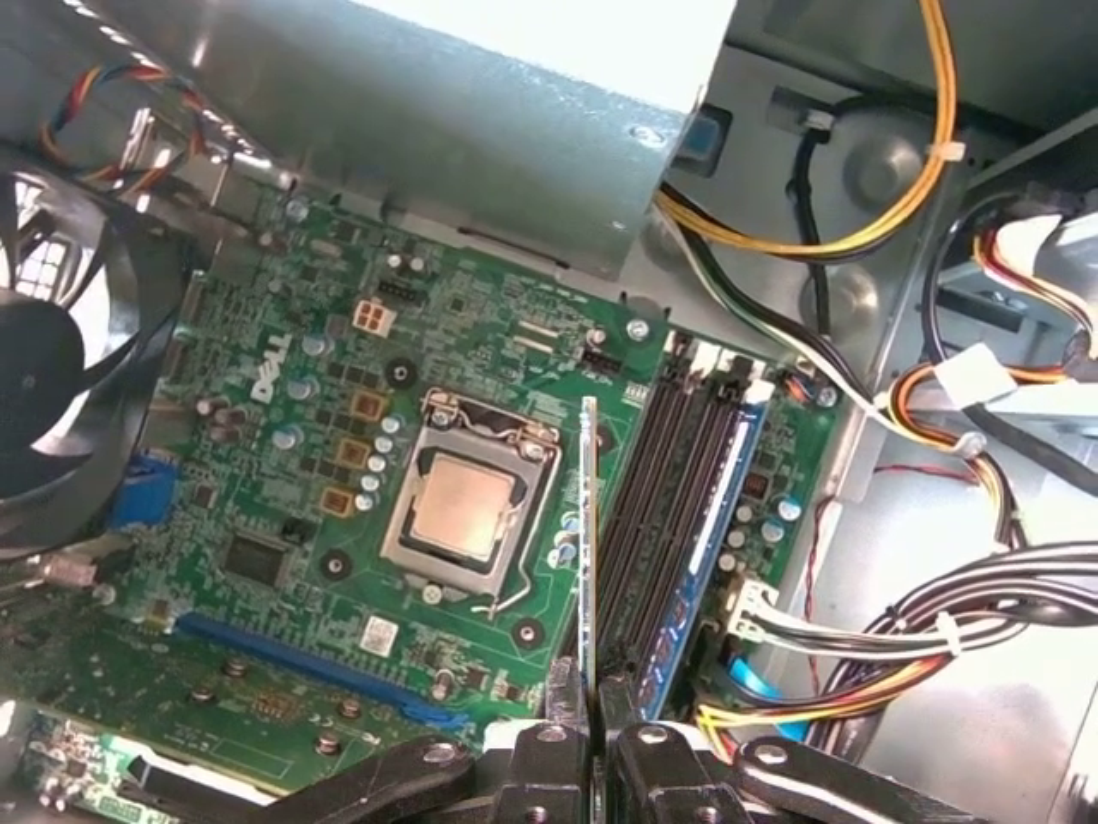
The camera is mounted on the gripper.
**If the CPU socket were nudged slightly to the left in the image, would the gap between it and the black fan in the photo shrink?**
yes

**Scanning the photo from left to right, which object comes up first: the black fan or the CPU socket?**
the black fan

